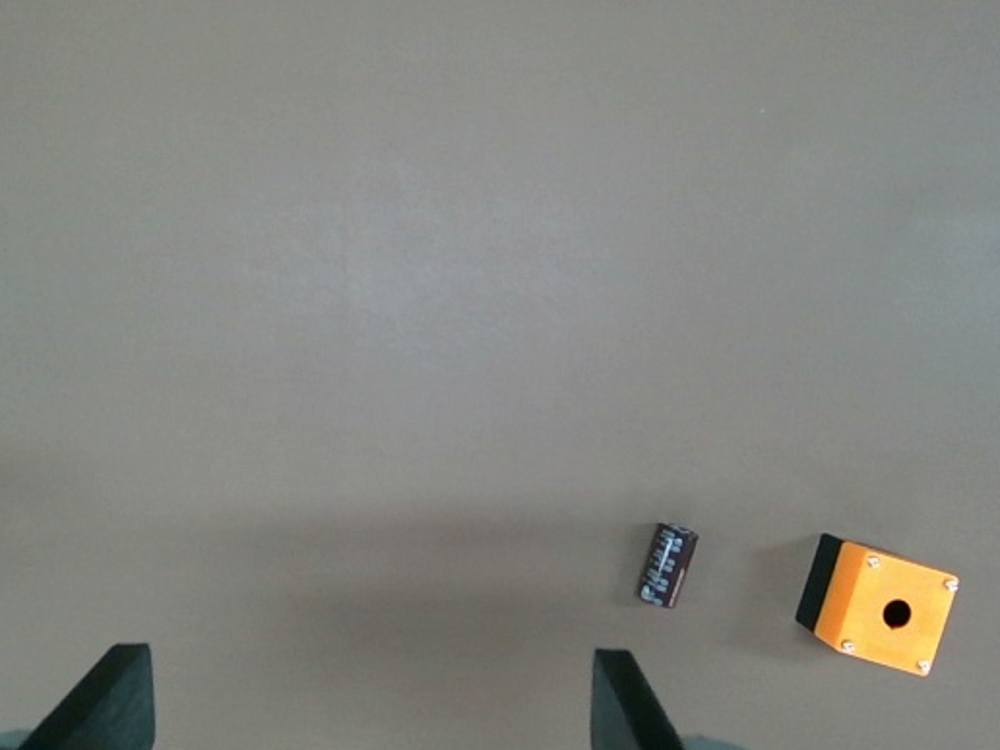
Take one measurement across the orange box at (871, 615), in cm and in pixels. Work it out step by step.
Real span ~ 7.9 cm
Edge pixels: (859, 655), (892, 554)
Span in pixels = sqrt((892 - 859)**2 + (655 - 554)**2) = 106 px
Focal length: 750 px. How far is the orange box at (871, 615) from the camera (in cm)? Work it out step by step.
Distance from the camera = focal length * real span / span in pixels = 750 * 7.9 / 106 = 55.9 cm
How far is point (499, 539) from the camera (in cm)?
60.5
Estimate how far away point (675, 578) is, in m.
0.580
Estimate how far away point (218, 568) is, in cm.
60.9
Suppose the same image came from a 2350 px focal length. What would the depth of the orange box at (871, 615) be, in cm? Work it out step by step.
Distance from the camera = focal length * real span / span in pixels = 2350 * 7.9 / 106 = 175.1 cm
